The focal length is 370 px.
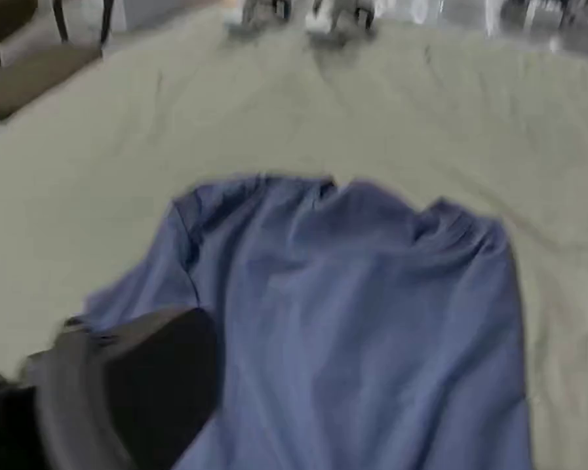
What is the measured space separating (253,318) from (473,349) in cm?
18.2

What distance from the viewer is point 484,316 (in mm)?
300

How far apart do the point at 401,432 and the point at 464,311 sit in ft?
0.41

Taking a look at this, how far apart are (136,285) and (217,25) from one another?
76.1 centimetres

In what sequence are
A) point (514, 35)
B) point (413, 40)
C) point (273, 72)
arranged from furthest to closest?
point (514, 35), point (413, 40), point (273, 72)

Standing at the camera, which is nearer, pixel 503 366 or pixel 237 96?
pixel 503 366

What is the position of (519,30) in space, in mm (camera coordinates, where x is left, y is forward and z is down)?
(-1770, 2277, -1635)

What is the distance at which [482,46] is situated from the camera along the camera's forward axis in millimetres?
735

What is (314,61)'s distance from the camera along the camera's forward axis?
670 millimetres

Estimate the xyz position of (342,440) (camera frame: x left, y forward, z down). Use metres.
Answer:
(-0.021, 0.237, 0.141)

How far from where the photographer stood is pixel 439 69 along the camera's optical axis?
63.7 centimetres

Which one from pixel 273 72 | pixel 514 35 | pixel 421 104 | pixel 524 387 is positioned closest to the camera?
pixel 524 387

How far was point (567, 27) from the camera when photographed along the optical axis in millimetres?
2362

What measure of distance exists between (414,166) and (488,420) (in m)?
0.31

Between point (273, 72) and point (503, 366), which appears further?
point (273, 72)

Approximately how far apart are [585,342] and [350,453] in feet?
0.75

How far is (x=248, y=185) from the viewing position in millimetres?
407

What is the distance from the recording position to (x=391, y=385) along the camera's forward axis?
26.1 centimetres

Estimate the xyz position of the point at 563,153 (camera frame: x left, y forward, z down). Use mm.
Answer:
(-398, 444, -108)

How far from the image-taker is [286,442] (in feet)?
0.81

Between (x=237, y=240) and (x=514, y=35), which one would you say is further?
(x=514, y=35)

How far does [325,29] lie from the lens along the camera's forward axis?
70.0 centimetres

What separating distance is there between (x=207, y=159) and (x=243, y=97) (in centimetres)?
16.5
